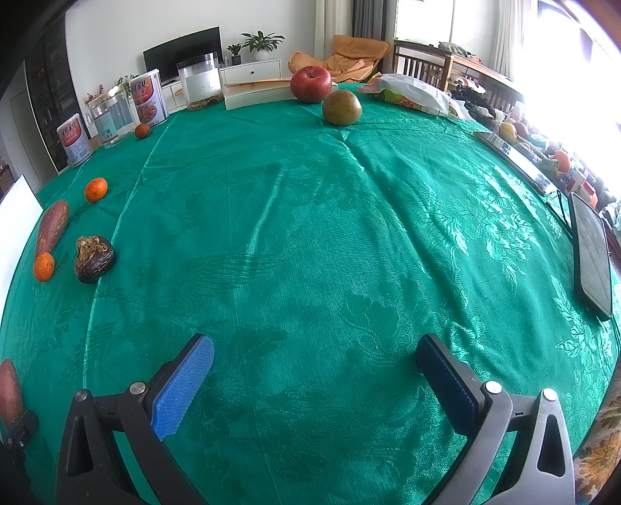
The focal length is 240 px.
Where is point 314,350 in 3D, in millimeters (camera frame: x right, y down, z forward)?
(0, 40, 109)

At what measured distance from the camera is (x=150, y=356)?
0.337ft

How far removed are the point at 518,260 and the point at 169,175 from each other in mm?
336

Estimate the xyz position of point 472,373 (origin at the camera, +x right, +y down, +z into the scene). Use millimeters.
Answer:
(61, 41, 70)

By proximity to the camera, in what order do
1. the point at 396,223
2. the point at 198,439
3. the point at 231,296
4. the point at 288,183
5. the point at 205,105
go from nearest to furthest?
1. the point at 198,439
2. the point at 231,296
3. the point at 396,223
4. the point at 288,183
5. the point at 205,105

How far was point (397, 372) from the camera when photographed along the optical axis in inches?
3.99

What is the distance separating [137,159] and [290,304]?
0.321 metres

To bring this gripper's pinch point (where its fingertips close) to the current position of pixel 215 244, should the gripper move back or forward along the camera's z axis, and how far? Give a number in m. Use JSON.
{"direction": "forward", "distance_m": 0.019}

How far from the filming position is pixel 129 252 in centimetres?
14.6

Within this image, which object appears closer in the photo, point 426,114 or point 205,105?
point 426,114

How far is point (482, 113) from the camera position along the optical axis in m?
0.461

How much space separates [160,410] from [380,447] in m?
0.090

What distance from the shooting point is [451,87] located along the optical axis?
1160 millimetres

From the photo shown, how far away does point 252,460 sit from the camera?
7.7 centimetres

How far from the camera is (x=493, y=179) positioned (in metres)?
0.209

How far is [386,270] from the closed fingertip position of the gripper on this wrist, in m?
0.054

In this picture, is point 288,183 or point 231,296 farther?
point 288,183

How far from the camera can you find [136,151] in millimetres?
265

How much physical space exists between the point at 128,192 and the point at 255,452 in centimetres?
27.0

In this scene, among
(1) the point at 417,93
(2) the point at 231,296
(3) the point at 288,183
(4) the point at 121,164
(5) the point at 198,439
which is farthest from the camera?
(1) the point at 417,93

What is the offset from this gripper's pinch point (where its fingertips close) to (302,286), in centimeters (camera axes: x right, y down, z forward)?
(-0.7, -2.6, 0.1)

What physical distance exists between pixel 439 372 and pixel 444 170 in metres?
0.208

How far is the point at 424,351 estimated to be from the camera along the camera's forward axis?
0.318 ft

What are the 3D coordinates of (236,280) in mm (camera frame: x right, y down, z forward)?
(-44, 8, 132)

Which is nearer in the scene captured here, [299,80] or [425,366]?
[425,366]

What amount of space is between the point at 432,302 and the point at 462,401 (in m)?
0.068

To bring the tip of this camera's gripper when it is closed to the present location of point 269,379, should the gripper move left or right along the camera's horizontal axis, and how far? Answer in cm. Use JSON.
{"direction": "left", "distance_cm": 2.2}
